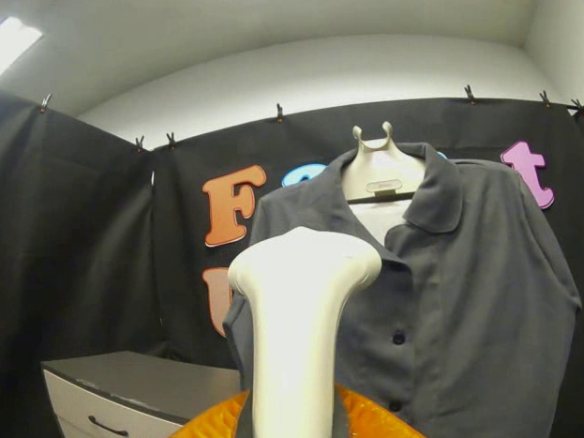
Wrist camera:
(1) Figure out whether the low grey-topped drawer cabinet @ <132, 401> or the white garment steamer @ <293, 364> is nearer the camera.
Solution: white garment steamer
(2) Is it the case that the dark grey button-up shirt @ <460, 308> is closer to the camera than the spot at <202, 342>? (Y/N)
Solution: Y.
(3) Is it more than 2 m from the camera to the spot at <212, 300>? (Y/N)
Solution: N.
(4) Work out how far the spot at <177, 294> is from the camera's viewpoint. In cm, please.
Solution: 120.1
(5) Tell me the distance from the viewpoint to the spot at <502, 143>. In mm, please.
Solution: 902
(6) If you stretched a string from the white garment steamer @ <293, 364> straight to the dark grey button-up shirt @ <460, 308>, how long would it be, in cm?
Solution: 27.7
